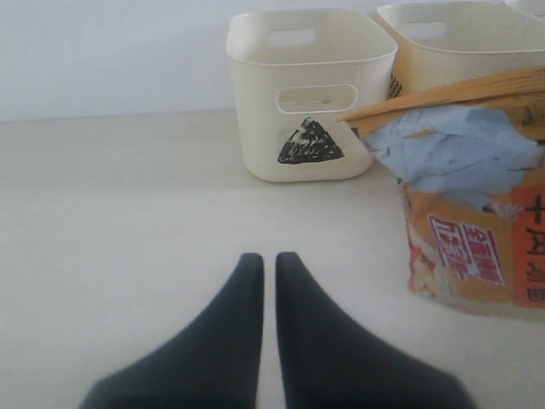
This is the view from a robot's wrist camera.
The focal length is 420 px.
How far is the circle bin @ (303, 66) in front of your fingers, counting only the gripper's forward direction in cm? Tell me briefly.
Still 30.9 cm.

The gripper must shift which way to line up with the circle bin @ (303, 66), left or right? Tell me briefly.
Looks like right.

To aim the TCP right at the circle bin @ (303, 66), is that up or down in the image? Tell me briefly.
Up, in the image.

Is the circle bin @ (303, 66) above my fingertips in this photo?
Yes.

